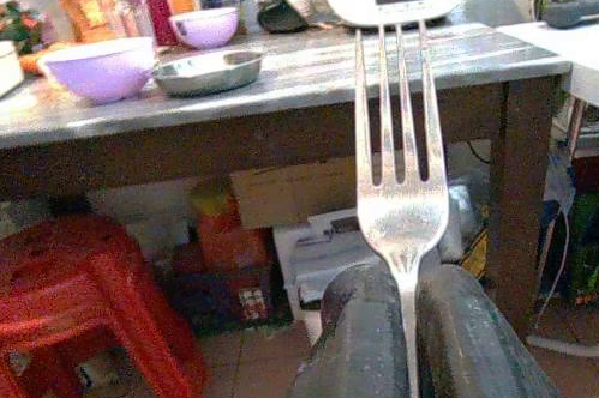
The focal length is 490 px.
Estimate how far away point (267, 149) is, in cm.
63.2
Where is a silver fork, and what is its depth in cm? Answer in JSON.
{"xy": [401, 216], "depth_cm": 11.5}
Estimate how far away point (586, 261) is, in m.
1.105
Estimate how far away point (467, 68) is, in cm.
57.7
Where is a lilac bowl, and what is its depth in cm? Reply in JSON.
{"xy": [106, 72], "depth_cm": 61.5}
